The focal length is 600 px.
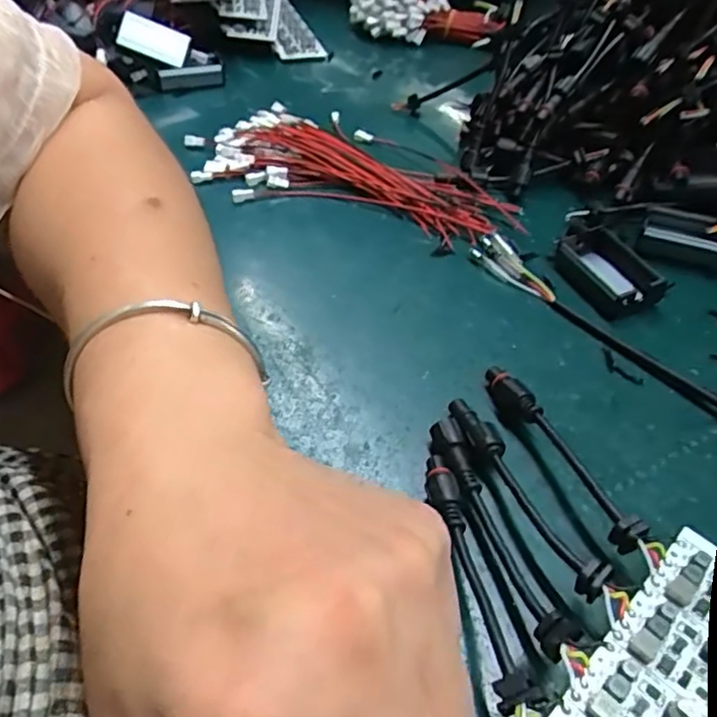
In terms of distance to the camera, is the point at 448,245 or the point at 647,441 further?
the point at 448,245

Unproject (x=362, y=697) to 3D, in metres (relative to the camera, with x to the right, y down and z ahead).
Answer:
(0.001, 0.061, 0.109)

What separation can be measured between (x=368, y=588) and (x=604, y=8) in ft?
1.273

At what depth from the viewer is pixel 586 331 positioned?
0.966ft

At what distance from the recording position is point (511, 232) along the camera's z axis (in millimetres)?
349

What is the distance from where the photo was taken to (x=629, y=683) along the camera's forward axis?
16.9 cm

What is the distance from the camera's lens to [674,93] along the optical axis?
1.085 feet

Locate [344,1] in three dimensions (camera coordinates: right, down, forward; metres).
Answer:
(-0.013, -0.342, 0.579)

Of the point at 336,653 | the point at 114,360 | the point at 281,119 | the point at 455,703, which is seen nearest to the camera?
the point at 336,653

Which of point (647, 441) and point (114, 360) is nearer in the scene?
point (114, 360)

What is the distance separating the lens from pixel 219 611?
4.47 inches

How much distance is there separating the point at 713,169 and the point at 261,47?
0.376 meters

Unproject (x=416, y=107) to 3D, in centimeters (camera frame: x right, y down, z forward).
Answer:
(4.3, -18.8, 45.1)

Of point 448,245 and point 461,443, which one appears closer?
point 461,443

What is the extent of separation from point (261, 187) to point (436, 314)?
0.501ft

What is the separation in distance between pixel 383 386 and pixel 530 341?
0.076m

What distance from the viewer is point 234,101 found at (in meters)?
0.473

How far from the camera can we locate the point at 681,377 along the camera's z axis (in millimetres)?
270

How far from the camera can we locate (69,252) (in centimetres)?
22.2

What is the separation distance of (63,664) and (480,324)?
22.2 cm

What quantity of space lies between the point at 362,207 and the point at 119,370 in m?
0.231

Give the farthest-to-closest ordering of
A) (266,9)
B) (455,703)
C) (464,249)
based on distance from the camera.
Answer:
1. (266,9)
2. (464,249)
3. (455,703)

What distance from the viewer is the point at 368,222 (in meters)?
0.361
